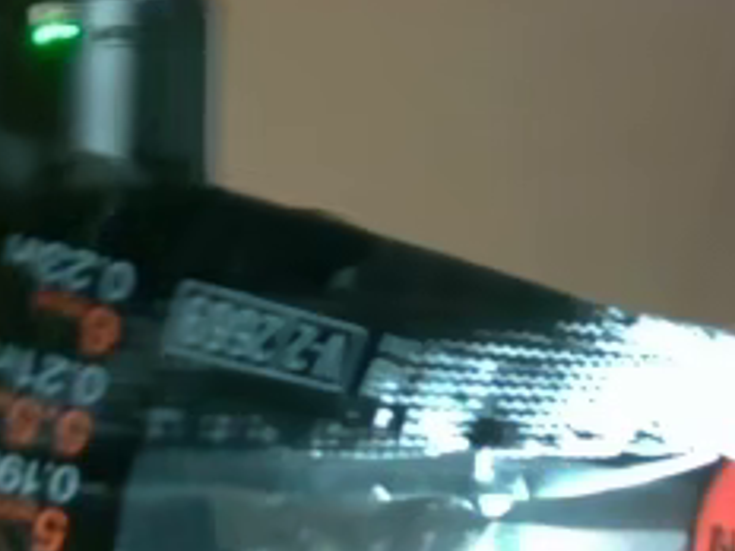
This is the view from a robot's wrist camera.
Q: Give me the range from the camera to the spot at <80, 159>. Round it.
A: ~27 cm
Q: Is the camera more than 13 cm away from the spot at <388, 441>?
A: nope
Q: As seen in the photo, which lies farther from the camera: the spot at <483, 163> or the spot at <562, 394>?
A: the spot at <483, 163>
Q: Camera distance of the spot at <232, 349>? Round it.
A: ~8 cm
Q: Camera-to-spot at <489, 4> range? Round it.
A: ~74 cm
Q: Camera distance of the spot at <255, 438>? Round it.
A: ~8 cm
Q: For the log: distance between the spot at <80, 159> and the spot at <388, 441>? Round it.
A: ~21 cm
